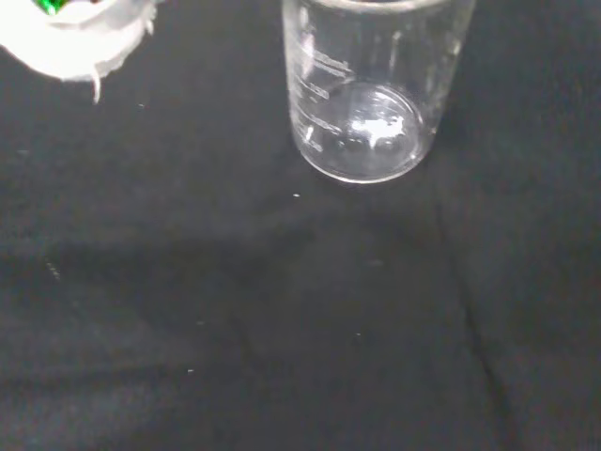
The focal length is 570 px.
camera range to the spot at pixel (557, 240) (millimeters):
231
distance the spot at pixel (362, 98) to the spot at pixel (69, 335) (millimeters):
140
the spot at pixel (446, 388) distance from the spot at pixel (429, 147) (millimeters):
102
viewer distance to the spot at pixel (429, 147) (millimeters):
248
